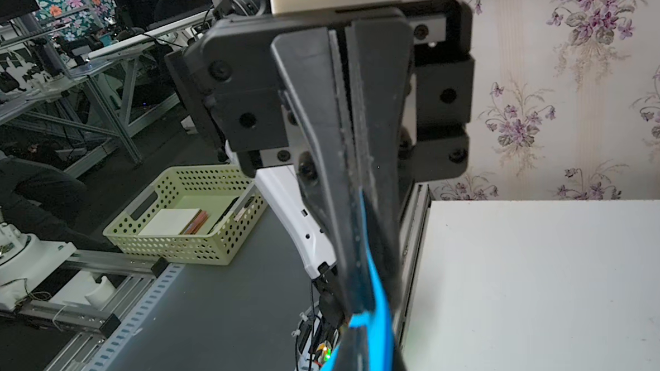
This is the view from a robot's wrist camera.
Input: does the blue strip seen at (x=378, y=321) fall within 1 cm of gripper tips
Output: no
